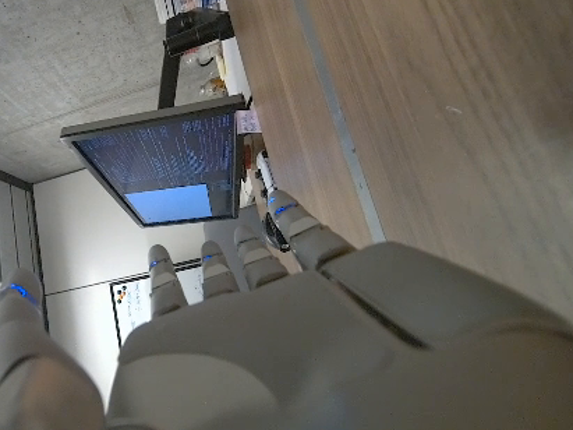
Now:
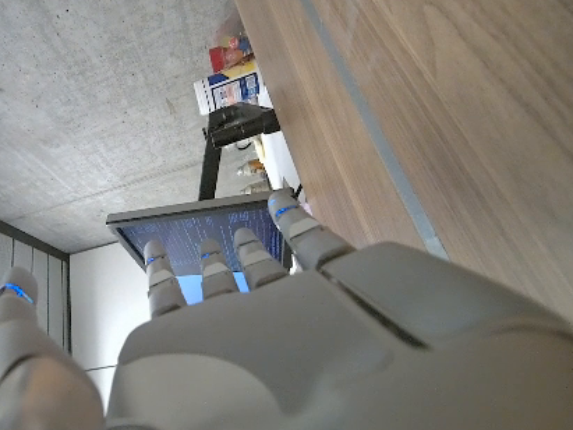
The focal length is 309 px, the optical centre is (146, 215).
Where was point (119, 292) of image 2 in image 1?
[88, 222]
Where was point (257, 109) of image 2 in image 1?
[214, 13]
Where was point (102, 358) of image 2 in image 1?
[73, 280]
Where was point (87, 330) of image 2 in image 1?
[56, 256]
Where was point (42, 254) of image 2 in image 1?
[3, 185]
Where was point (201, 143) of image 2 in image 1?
[162, 57]
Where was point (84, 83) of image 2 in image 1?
out of view
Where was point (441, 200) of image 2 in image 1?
[345, 73]
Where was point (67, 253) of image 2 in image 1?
[30, 182]
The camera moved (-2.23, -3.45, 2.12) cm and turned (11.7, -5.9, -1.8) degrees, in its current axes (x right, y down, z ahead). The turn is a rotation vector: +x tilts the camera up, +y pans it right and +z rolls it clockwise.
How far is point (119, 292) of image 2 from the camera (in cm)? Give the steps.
In image 1: (88, 222)
Lens distortion: small, but non-square pixels can throw off triangulation
Depth by eye ~ 243.1 cm
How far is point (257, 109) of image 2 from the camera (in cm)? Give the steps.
In image 1: (214, 13)
Lens distortion: small, but non-square pixels can throw off triangulation
Depth by eye ~ 72.7 cm
